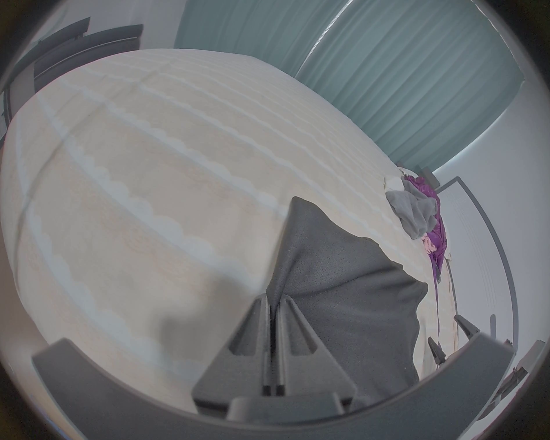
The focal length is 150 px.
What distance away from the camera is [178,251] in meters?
0.093

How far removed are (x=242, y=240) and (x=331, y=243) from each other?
91 millimetres

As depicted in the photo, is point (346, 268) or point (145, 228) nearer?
point (145, 228)

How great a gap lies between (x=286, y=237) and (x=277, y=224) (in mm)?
18

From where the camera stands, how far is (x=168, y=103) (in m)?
0.154

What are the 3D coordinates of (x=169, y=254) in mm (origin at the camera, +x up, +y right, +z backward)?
(-24, -73, -89)

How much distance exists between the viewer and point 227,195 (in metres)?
0.134

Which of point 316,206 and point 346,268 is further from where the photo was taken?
point 316,206

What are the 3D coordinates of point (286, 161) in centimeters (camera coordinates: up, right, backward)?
(8.2, 1.6, -20.5)

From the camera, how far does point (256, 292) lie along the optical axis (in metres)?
0.106

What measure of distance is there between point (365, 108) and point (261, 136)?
147.7 cm

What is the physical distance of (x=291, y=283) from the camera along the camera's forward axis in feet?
0.368

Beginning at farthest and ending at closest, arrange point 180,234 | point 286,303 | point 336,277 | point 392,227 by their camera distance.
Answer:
point 392,227, point 336,277, point 180,234, point 286,303

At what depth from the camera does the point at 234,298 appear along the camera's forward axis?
97mm

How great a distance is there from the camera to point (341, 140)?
1.366 ft

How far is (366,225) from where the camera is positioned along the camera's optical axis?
0.234 meters

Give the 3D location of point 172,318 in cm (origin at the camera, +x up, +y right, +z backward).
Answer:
(-6.1, -6.4, -7.2)

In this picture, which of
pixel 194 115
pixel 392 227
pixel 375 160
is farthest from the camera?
pixel 375 160

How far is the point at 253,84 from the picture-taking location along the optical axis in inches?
13.16

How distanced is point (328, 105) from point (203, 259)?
1.070 m

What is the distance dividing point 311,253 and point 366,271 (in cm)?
8.4

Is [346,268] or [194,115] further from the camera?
[194,115]

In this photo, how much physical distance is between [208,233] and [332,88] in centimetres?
159.3
